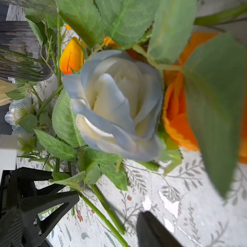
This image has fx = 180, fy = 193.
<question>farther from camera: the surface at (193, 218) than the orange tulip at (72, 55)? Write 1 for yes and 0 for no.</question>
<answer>0</answer>
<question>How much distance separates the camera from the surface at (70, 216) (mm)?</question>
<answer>316 mm.</answer>
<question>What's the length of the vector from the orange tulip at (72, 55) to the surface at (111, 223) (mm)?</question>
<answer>202 mm.</answer>
